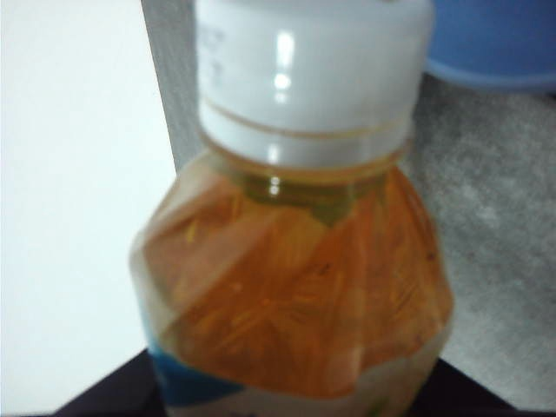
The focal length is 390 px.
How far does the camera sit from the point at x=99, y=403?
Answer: ~7.0 cm
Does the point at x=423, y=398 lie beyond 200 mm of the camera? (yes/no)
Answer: no
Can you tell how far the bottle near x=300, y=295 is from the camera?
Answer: ~19.4 cm
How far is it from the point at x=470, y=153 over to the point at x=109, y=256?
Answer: ~70.5 cm
